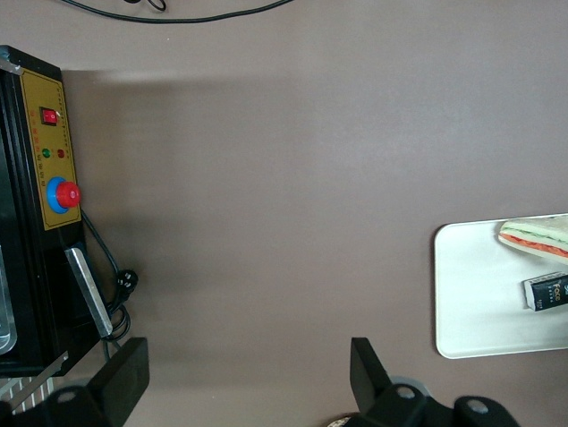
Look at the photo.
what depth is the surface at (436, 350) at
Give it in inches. It's roughly 25.0 in from the lens.
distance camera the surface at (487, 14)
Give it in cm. Roughly 56.0 cm from the viewpoint.
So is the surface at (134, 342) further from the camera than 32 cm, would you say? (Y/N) N.
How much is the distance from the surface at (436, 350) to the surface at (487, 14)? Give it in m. Around 0.581 m.
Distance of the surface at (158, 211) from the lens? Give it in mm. The depth is 582 mm.
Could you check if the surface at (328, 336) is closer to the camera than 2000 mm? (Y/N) Y.
